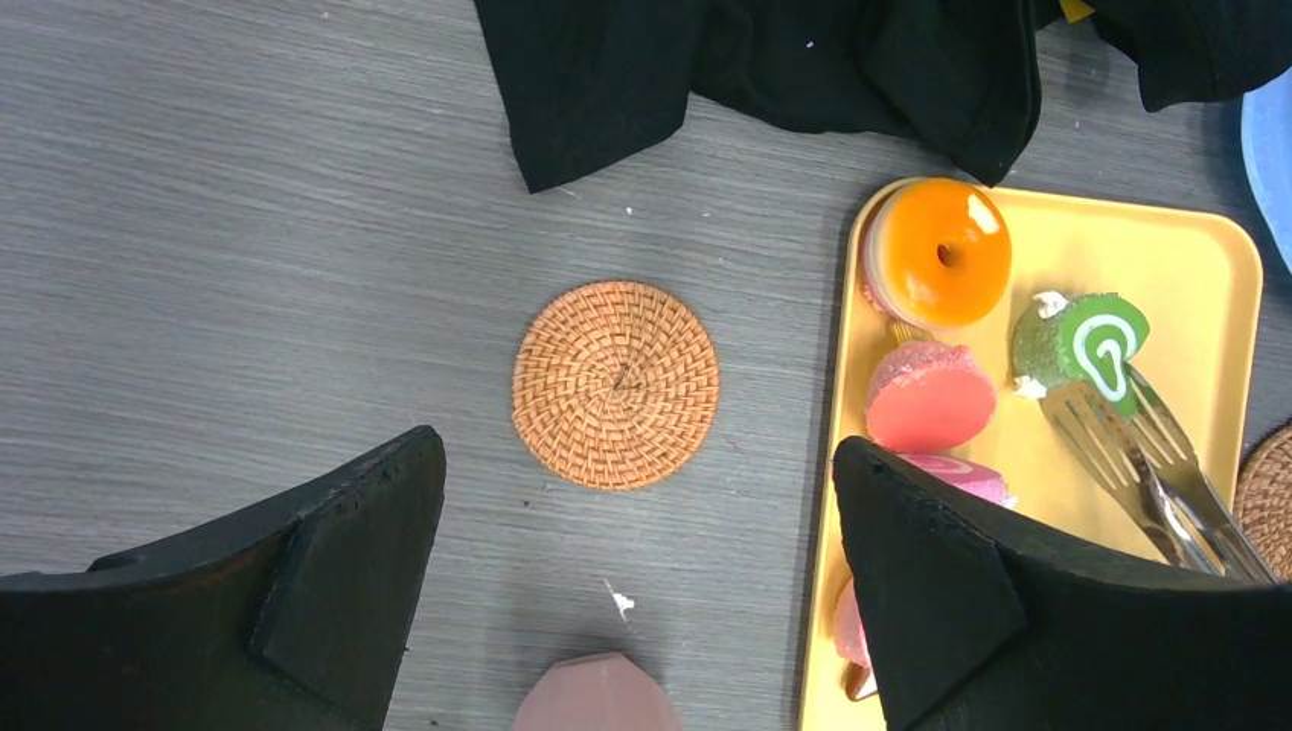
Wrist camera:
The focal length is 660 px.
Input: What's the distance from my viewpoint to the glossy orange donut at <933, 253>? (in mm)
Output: 292 millimeters
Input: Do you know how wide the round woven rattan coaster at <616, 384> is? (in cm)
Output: 9.7 centimeters
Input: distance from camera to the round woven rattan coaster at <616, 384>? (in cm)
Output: 30.8 centimeters
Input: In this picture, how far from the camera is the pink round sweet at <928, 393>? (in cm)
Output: 28.8 centimeters
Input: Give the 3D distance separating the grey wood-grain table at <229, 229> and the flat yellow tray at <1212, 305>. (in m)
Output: 0.487 meters
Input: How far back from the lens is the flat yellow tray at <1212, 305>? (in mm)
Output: 342 millimeters
